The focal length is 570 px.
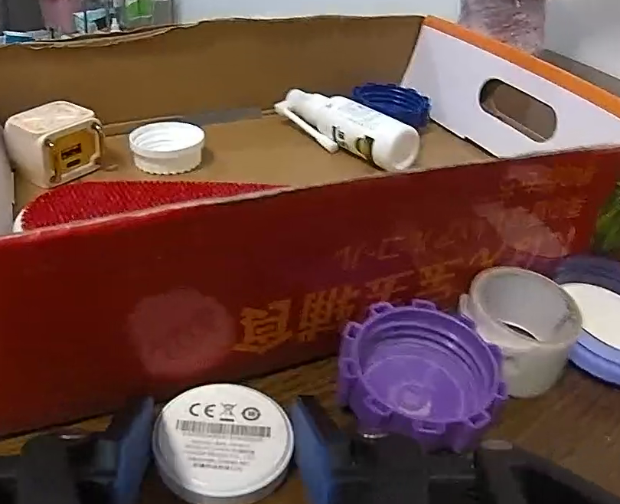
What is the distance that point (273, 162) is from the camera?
0.317m

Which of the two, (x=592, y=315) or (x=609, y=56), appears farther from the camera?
(x=609, y=56)

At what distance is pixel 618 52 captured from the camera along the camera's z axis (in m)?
0.654

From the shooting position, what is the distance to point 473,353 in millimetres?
173

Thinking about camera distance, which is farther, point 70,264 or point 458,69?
point 458,69

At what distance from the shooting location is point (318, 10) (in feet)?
3.981

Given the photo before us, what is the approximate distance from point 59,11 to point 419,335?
8.302 ft

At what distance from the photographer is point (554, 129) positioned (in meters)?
0.312

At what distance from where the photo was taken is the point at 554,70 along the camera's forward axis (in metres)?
0.306

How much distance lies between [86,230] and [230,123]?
0.814ft

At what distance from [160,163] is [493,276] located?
17.7 cm

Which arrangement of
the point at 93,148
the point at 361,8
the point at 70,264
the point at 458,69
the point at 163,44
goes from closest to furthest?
the point at 70,264
the point at 93,148
the point at 163,44
the point at 458,69
the point at 361,8

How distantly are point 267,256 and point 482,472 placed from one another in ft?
0.281

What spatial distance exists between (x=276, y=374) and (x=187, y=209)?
7.4 cm

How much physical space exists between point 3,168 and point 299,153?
0.166 metres

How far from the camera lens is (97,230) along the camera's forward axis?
12.6 cm

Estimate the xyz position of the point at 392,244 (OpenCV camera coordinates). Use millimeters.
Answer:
(25, -2, 174)

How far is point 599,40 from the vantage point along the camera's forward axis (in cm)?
67.3

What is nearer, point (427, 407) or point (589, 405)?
point (427, 407)

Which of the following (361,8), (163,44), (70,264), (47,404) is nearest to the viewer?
(70,264)

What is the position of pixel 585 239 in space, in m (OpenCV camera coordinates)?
(0.122, -0.006, 0.231)

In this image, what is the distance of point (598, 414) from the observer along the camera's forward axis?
0.183m

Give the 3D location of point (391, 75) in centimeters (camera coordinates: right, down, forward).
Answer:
(6.2, -12.9, 40.6)
